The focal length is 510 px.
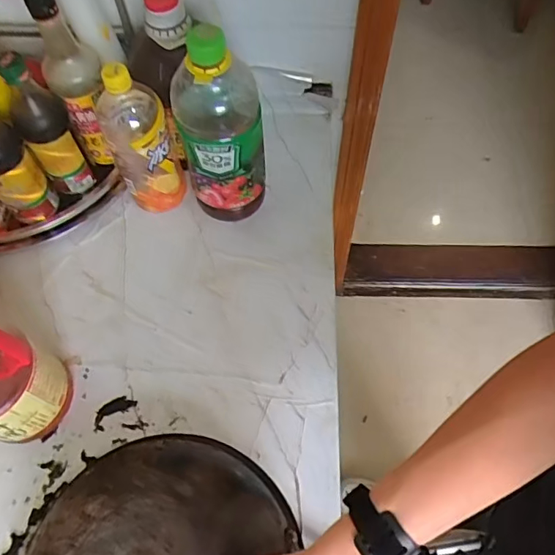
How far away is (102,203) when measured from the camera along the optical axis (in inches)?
29.70

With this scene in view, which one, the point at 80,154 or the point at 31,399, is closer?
the point at 31,399

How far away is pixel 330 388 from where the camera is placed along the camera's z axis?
638mm

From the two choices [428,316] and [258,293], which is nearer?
[258,293]

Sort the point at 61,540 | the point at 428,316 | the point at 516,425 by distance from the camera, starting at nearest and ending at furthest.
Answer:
the point at 516,425, the point at 61,540, the point at 428,316

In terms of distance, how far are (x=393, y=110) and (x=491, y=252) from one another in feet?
1.814

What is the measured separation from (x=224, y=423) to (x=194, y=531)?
14.6cm

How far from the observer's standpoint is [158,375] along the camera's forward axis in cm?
64.8

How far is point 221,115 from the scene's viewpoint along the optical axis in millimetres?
561

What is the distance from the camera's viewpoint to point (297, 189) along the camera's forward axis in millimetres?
792

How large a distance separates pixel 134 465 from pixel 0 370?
16.7 centimetres

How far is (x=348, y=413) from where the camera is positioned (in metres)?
1.344

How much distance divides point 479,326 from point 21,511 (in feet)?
4.111

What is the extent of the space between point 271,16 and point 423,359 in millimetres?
1055

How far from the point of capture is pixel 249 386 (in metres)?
0.639

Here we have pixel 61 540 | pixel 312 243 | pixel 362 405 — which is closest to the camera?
pixel 61 540

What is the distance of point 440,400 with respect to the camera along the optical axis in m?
1.340

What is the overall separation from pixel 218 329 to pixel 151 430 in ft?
0.493

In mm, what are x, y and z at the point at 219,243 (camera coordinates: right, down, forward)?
(-83, -49, 721)

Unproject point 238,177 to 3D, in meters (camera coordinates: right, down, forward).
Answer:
(-0.049, -0.126, 0.638)

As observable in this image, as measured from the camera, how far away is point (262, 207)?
0.746m

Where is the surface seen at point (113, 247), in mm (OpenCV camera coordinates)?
(-239, -43, 734)

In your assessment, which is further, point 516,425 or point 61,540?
point 61,540
